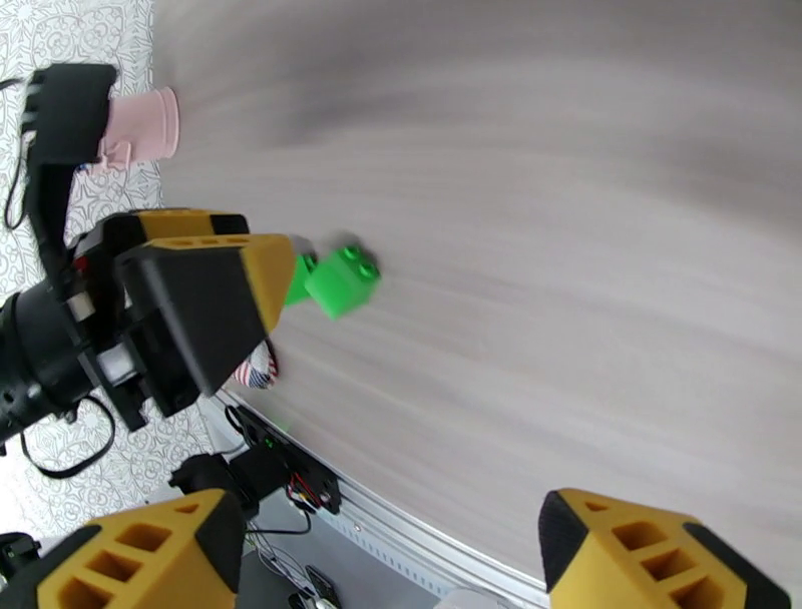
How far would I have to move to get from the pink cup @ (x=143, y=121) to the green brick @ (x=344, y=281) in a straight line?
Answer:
32.7 cm
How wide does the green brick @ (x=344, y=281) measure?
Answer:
4.2 cm
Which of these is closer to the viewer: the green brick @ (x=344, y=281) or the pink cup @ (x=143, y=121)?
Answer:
the green brick
